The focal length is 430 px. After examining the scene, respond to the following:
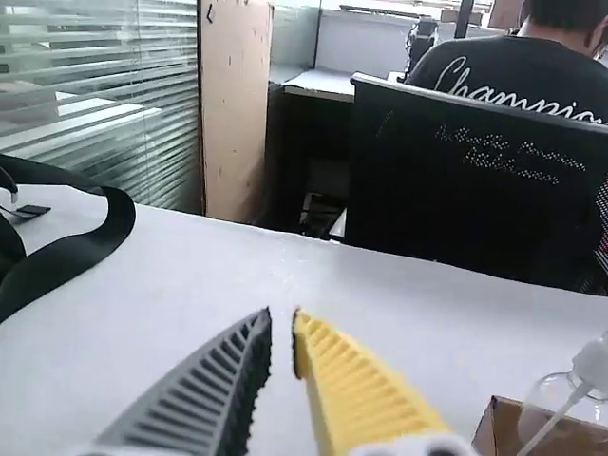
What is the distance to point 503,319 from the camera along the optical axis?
1.389 feet

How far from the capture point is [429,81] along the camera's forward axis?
0.79 m

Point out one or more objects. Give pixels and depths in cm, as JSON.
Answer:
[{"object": "bottle", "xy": [579, 385], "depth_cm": 20.7}, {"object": "black strap", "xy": [66, 251], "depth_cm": 42.6}, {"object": "black chair", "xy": [475, 181], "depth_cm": 51.5}]

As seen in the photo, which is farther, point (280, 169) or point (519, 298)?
point (280, 169)

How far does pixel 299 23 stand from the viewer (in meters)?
1.70

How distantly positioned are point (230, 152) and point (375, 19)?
1133 millimetres

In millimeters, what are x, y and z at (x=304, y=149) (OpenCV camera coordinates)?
(-1, -339, 1835)

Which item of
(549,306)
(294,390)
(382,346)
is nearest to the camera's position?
(294,390)

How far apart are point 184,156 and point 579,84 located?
0.84m

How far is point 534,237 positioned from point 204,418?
0.56 meters

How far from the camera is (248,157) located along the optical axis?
4.552ft

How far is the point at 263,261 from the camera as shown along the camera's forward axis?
47.7cm

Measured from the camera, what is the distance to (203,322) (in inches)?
14.97

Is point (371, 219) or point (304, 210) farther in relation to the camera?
point (304, 210)

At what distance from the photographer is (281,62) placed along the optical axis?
62.49 inches

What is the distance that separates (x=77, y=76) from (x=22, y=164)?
350mm

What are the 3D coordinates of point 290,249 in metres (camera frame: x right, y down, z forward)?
(-0.017, 0.024, 0.505)

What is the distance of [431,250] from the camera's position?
616 mm
